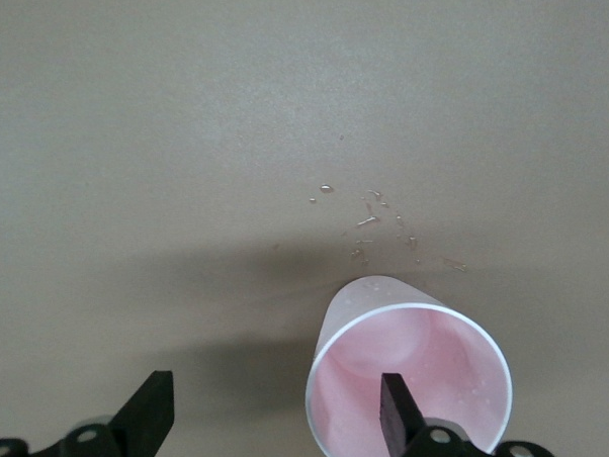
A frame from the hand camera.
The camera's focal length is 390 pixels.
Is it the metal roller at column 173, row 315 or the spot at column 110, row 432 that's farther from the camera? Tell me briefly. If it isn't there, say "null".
null
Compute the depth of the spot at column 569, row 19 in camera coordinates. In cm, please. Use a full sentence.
In camera coordinates, the spot at column 569, row 19 has a depth of 20.0 cm.
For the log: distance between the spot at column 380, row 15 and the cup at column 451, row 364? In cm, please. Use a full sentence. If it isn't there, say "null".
In the real scene, the spot at column 380, row 15 and the cup at column 451, row 364 are separated by 17.5 cm, point to point.
